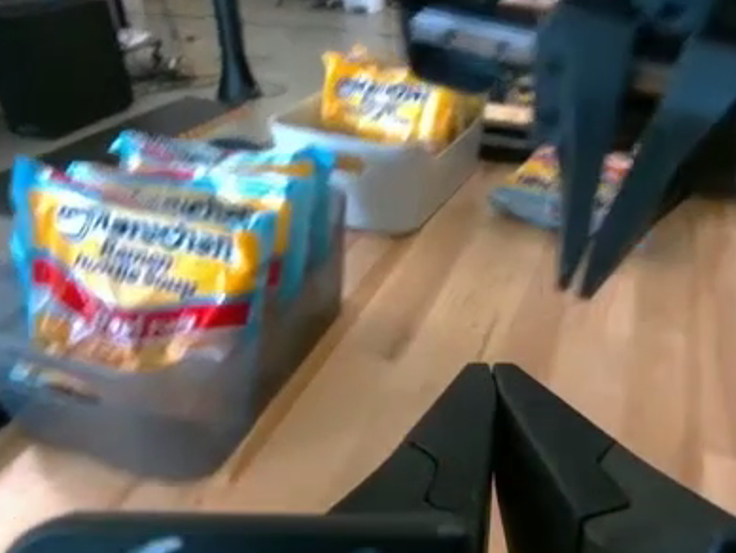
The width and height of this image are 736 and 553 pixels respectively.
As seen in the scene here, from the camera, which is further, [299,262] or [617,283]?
[617,283]

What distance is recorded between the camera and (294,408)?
35.4 cm

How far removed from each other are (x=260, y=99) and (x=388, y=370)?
11.406 feet

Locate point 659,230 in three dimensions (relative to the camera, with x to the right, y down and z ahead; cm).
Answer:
(25.2, -4.0, 50.5)

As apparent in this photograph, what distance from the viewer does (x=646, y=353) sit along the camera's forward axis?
374 mm

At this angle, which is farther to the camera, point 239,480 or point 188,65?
point 188,65

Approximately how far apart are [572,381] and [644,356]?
5.5cm

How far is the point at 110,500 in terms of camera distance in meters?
0.309

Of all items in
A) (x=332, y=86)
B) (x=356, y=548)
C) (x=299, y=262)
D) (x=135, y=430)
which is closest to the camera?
(x=356, y=548)

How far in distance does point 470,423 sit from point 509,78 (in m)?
0.180

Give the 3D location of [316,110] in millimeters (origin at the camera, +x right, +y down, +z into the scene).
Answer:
(-45, -151, 571)

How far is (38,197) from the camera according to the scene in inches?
13.23

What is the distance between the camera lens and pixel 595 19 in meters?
0.169

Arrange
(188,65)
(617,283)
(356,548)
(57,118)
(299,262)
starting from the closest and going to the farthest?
1. (356,548)
2. (299,262)
3. (617,283)
4. (57,118)
5. (188,65)

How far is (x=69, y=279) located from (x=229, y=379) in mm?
100

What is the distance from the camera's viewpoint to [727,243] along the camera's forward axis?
0.481 meters

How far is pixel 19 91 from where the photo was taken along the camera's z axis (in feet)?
10.196

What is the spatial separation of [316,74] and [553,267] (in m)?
3.774

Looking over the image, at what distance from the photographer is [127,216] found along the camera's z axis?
12.95 inches

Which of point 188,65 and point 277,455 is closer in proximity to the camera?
point 277,455

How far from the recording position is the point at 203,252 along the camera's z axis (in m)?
0.320

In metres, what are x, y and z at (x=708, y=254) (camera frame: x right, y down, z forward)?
(0.275, -0.018, 0.466)

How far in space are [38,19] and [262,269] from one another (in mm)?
3235
